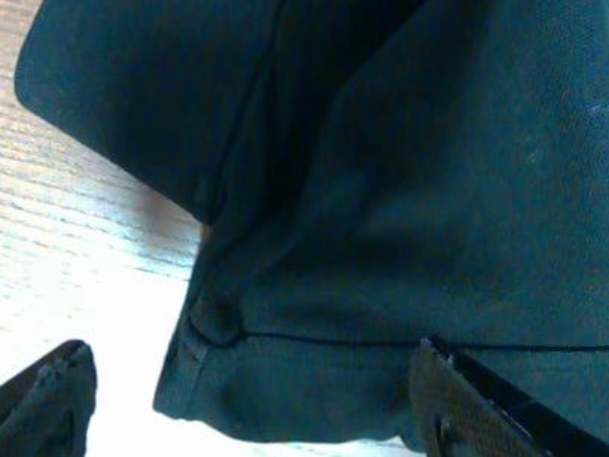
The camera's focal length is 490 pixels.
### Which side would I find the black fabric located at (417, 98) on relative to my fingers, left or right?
Right, no doubt.

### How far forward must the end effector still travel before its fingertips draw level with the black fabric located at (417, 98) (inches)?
About 2.7 inches.

